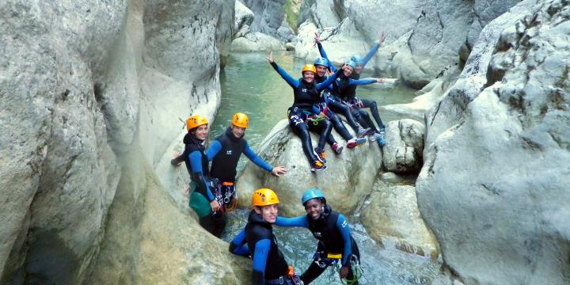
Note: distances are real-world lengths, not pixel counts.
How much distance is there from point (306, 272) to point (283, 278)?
22.7 inches

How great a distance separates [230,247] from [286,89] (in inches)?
555

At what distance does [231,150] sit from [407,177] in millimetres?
3907

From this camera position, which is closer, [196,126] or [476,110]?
[476,110]

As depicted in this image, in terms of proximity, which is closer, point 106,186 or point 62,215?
point 62,215

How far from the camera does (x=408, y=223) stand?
691 cm

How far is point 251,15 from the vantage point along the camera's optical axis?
32.8 m

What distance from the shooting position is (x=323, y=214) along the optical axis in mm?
4957

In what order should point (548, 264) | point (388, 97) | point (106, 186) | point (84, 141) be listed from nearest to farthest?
point (548, 264), point (84, 141), point (106, 186), point (388, 97)

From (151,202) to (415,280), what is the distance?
3.77 meters

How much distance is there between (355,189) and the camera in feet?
26.1

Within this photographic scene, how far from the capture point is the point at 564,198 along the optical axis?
9.53ft

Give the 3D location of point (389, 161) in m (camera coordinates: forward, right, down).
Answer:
(8.82, 2.25, 0.40)

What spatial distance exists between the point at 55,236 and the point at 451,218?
3310mm

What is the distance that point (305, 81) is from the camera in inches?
317

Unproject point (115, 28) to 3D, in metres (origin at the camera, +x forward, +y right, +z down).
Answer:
(4.52, -1.86, -1.25)

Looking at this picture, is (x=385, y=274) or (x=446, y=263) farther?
(x=385, y=274)

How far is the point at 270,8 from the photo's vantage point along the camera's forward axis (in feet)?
164

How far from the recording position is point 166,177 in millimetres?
6602

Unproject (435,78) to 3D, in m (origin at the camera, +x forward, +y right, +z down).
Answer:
(18.64, 6.82, -2.88)

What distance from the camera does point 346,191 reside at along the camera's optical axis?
775 centimetres

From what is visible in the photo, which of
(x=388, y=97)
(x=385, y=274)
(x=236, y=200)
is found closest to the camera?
(x=385, y=274)

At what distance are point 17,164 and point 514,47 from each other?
4240 millimetres
